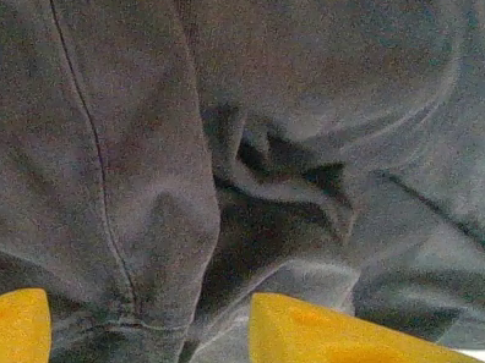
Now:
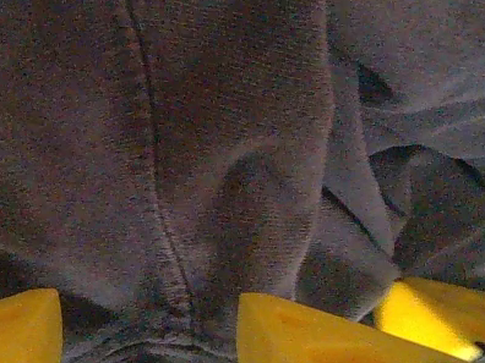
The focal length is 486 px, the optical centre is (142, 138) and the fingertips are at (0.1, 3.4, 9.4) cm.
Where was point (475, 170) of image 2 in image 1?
[394, 179]
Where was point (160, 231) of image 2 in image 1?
[110, 242]
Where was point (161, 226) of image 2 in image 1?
[110, 239]
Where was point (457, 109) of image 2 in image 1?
[344, 133]
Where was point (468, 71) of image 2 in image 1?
[336, 105]
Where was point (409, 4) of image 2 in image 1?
[281, 64]
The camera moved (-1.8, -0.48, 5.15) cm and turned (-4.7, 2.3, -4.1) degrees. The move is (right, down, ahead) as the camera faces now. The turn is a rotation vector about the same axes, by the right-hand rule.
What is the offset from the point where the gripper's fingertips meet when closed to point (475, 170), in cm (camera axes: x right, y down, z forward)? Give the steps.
Same point in image 1: (394, 179)
Lens distortion: small
Corrected for the turn = (394, 179) rotated by (4.7, -2.3, 4.1) degrees = (367, 155)
Parallax in x = 367 − 475 = -108 px
Pixels from centre = 367 − 142 = 225 px
Depth = (focal length × move right − pixels from centre × move ahead) / parallax = (486 × (-1.8) − 225 × 5.15) / (-108) = (-874.8 − 1158.75) / (-108) = -2033.55 / (-108) = 18.8 cm
Right of the camera ≈ 13.0 cm
Down from the camera ≈ 1.3 cm
From the fingertips = (right, down, depth) − fingertips = (13.0, 1.3, 18.8) − (0.1, 3.4, 9.4) = (12.9, -2.1, 9.4) cm
Between the fingers? no
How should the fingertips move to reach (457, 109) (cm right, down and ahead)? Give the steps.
Same point in image 1: (344, 133)
Lens distortion: small
Corrected for the turn = (344, 133) rotated by (4.7, -2.3, 4.1) degrees = (323, 107)
Parallax in x = 323 − 457 = -134 px
Pixels from centre = 323 − 142 = 181 px
Depth = (focal length × move right − pixels from centre × move ahead) / parallax = (486 × (-1.8) − 181 × 5.15) / (-134) = (-874.8 − 932.15) / (-134) = -1806.95 / (-134) = 13.5 cm
Right of the camera ≈ 8.9 cm
Down from the camera ≈ -0.8 cm
From the fingertips = (right, down, depth) − fingertips = (8.9, -0.8, 13.5) − (0.1, 3.4, 9.4) = (8.8, -4.2, 4.1) cm
Between the fingers? no
